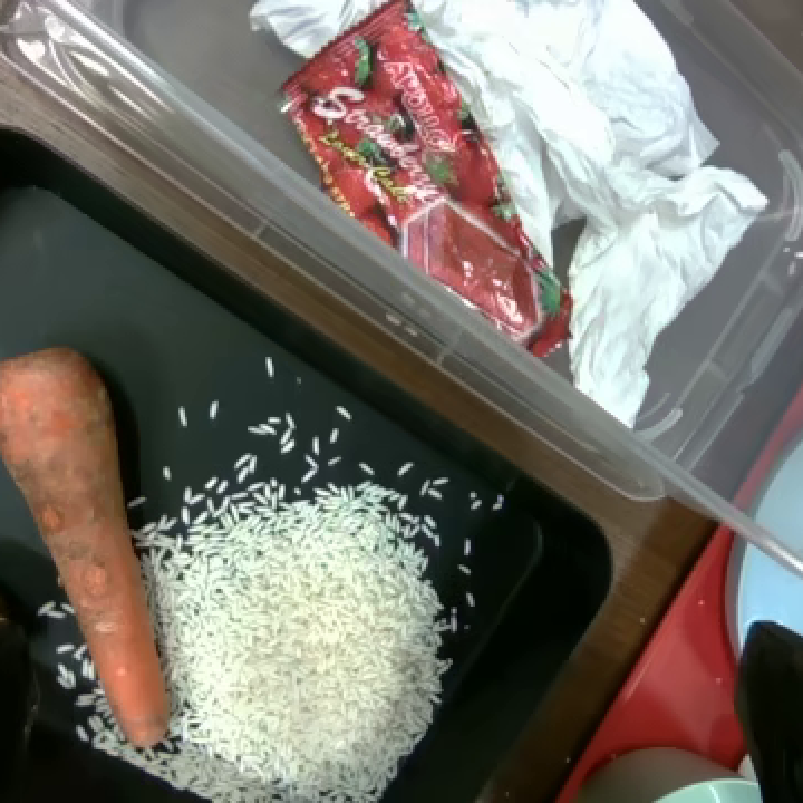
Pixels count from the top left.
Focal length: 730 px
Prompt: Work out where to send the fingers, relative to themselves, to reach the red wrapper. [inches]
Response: 0.2 inches left, 2.1 inches up and 8.0 inches forward in the hand's frame.

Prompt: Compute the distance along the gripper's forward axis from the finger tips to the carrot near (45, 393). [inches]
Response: About 5.2 inches.

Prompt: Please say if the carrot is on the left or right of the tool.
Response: Pretty sure it's left.

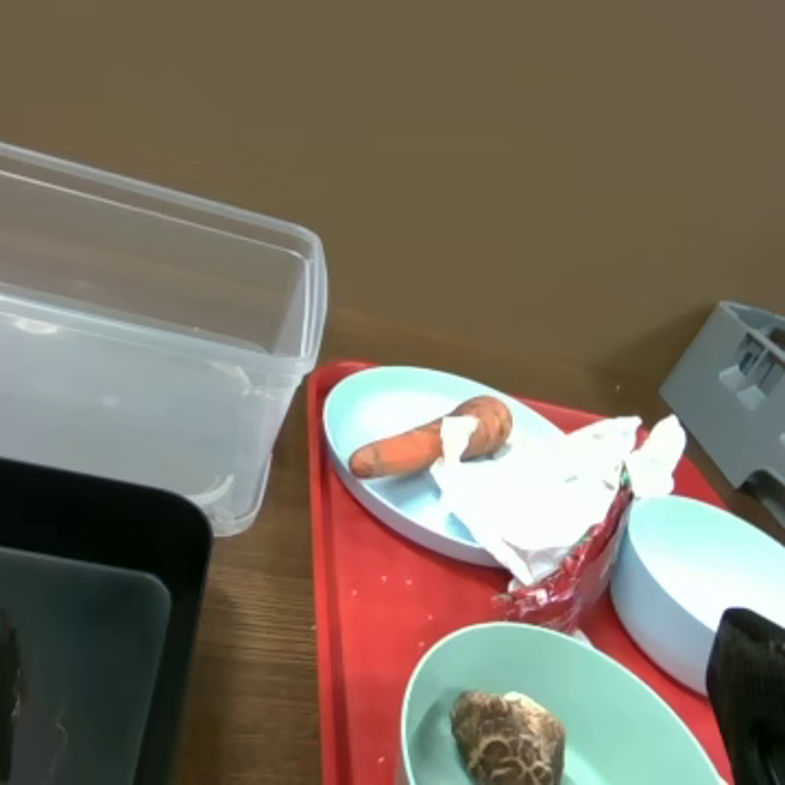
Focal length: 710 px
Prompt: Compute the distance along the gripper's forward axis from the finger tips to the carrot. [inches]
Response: About 10.2 inches.

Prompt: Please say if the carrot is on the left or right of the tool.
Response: Pretty sure it's right.

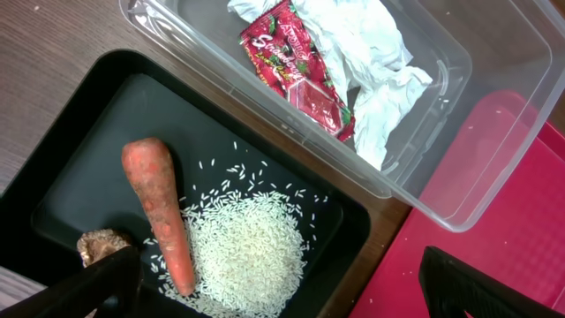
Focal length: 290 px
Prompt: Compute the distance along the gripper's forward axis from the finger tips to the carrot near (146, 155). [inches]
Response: About 5.2 inches.

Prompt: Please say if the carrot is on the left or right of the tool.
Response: Pretty sure it's left.

